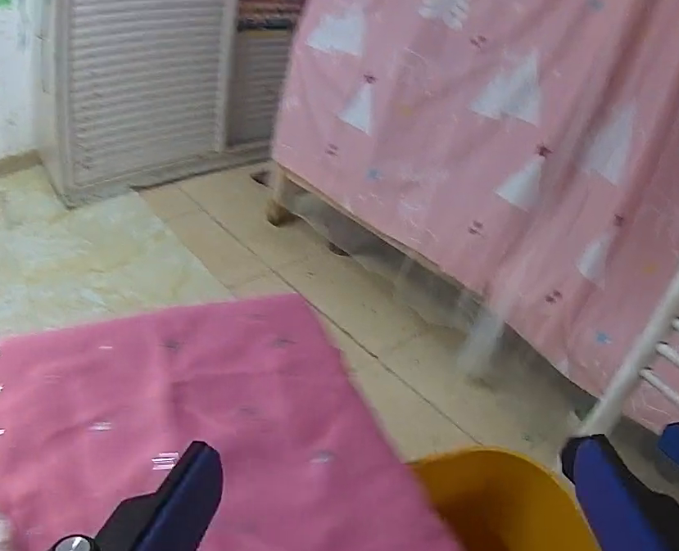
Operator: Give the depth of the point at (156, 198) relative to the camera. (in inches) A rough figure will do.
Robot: Roughly 78 inches from the viewpoint.
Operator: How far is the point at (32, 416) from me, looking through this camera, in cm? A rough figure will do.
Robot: The depth is 25 centimetres.
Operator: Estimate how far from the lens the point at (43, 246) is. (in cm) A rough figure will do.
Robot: The depth is 163 centimetres.
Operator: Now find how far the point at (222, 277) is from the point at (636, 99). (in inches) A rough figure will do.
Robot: About 51 inches apart.
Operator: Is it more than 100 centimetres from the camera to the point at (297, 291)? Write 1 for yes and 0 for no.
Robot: 1
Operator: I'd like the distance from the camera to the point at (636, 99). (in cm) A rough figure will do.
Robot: That's 94 centimetres.
